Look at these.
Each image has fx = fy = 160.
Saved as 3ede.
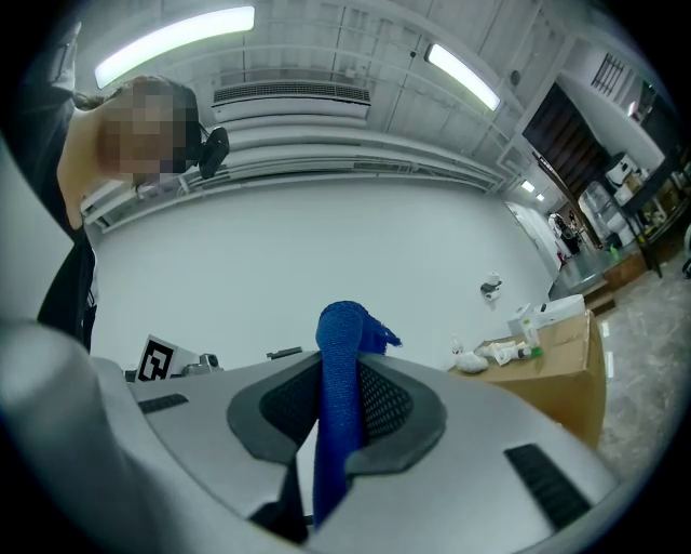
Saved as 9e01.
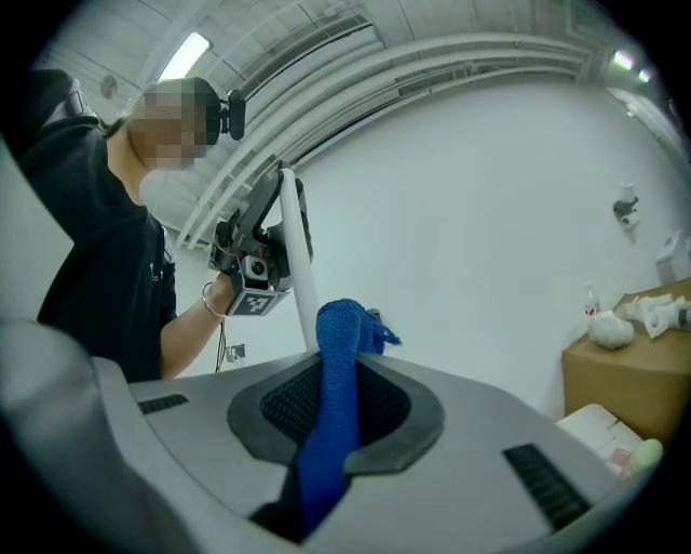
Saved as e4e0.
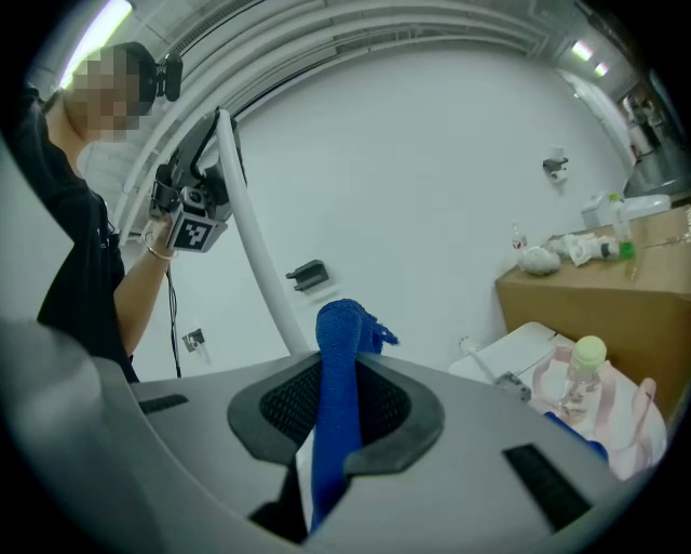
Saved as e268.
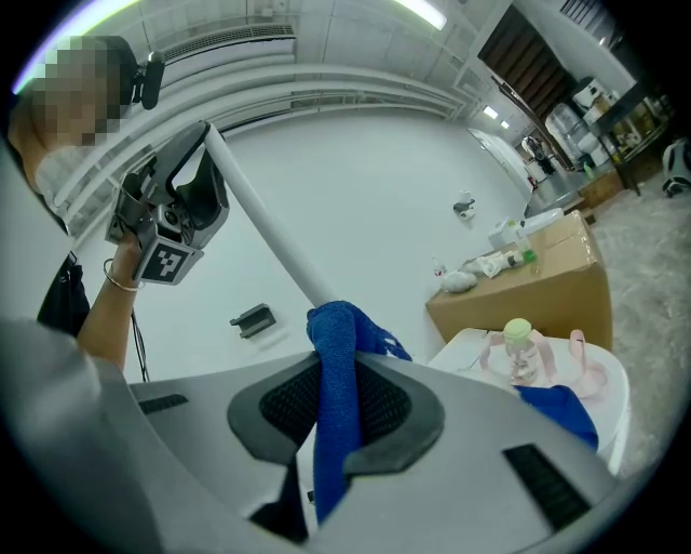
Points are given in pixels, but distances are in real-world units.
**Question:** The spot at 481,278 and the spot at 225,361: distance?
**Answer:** Around 1333 millimetres.

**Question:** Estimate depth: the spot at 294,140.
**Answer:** Around 1121 millimetres.

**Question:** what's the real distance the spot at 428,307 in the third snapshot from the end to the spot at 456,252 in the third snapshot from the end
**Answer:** Around 275 millimetres.

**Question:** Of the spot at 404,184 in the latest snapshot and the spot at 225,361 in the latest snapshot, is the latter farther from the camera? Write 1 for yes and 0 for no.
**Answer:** 0

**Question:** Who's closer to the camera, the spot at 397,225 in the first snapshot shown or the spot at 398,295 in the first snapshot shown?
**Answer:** The spot at 398,295 in the first snapshot shown.

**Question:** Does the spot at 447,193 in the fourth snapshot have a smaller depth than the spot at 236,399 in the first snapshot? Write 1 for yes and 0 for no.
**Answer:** 0

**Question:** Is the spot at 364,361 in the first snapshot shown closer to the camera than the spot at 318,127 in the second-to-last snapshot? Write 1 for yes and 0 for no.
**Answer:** 1

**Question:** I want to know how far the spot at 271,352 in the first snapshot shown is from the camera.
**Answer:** Around 797 millimetres.

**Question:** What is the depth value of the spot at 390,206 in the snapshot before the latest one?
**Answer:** Around 741 millimetres.

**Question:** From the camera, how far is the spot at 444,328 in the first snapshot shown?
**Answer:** Around 1015 millimetres.

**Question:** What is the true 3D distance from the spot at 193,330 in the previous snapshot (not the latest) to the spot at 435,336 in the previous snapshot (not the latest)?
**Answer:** Around 1705 millimetres.

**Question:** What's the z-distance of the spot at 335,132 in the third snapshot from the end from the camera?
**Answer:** Around 1224 millimetres.

